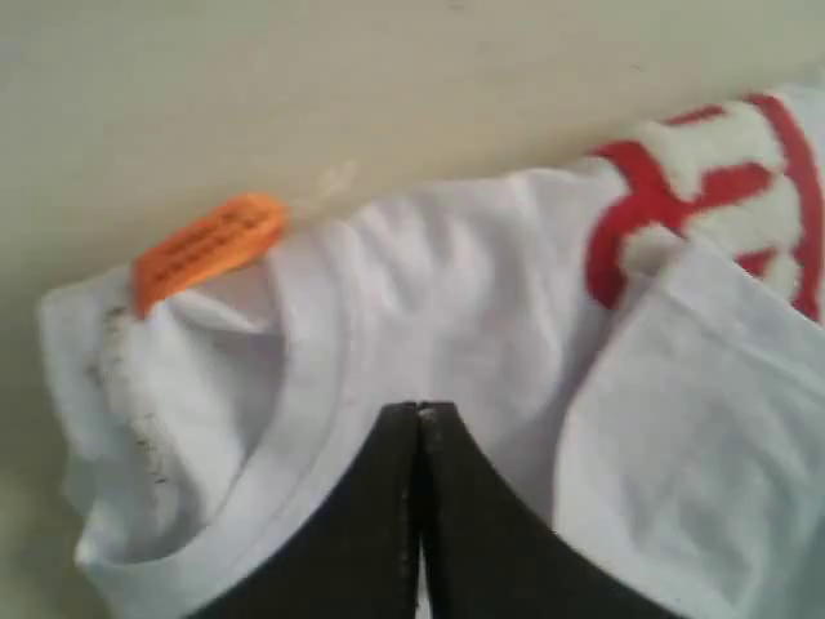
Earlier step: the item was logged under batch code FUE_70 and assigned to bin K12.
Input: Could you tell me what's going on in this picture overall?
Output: A crumpled piece of white fabric that looks like a garment lies on a plain, dull beige surface, with bold red markings on one part and a small orange piece near one edge. Dark gripper parts reach in from the bottom of the view.
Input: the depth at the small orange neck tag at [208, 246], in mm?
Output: 181 mm
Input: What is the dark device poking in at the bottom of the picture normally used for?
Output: It is a gripper, normally used for grasping and picking up objects.
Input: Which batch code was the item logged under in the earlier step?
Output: The item was logged under batch code FUE_70.
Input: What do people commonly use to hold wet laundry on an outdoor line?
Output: Clothespins
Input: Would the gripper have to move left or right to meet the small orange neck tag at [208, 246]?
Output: Left
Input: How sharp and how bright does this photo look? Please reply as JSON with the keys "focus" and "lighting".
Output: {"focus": "soft and blurry", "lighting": "dim and even"}
